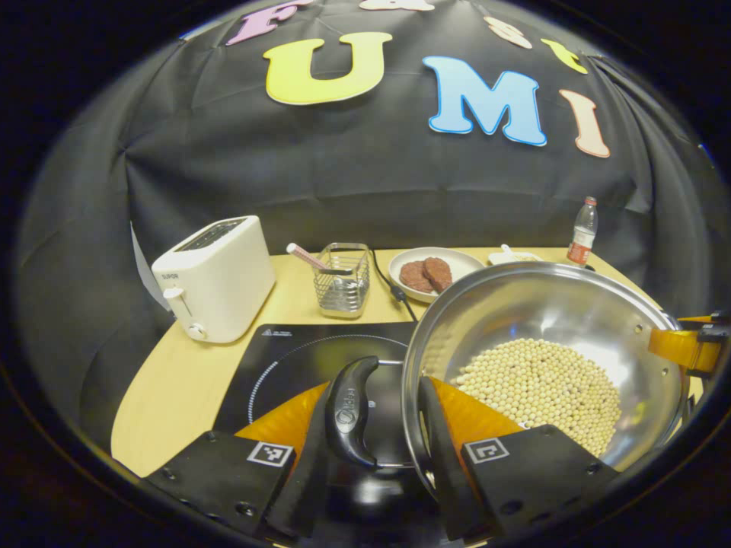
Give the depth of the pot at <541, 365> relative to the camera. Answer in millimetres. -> It's roughly 186 millimetres from the lens.
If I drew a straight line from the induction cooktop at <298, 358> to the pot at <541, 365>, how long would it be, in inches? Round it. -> The distance is about 11 inches.
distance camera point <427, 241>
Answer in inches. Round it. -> Roughly 25 inches.
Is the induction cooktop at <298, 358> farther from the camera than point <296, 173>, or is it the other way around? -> My answer is point <296, 173>.
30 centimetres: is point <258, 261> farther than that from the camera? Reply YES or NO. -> YES.
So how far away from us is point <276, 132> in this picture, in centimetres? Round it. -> Close to 48 centimetres.
